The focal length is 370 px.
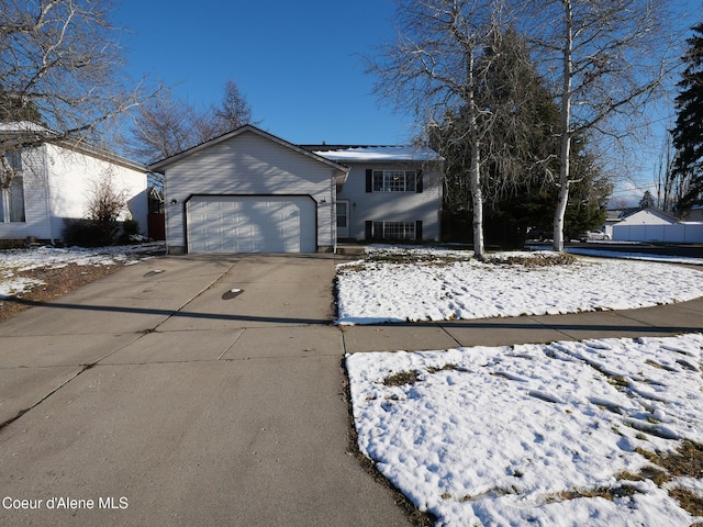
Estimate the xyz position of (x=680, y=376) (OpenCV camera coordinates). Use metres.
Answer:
(3.40, 1.16, 3.84)

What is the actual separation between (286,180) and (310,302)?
26.0ft

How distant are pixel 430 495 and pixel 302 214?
502 inches

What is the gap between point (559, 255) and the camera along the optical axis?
41.8 ft

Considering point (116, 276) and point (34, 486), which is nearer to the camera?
point (34, 486)

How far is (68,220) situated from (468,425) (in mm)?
19701

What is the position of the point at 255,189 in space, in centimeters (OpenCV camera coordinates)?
(-366, -282, 1417)

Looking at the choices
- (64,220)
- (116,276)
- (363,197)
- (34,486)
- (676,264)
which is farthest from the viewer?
(363,197)

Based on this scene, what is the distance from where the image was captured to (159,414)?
11.0 feet

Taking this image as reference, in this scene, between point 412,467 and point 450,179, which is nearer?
point 412,467

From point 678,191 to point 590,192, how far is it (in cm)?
4738

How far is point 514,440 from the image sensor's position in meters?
2.78

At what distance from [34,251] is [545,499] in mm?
17915

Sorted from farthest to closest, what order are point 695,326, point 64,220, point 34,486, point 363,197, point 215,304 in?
point 363,197 > point 64,220 > point 215,304 > point 695,326 > point 34,486

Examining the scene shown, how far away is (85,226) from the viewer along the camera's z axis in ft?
54.7

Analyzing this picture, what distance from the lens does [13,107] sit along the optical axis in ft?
29.5

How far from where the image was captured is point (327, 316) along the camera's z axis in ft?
21.7

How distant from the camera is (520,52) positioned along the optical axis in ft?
39.9

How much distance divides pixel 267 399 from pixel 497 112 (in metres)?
11.3

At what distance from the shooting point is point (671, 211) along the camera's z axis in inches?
2099

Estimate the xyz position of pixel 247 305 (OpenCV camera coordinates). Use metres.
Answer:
(-2.05, 0.84, 7.36)

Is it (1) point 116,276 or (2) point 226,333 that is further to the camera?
(1) point 116,276

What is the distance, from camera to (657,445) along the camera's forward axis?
270cm
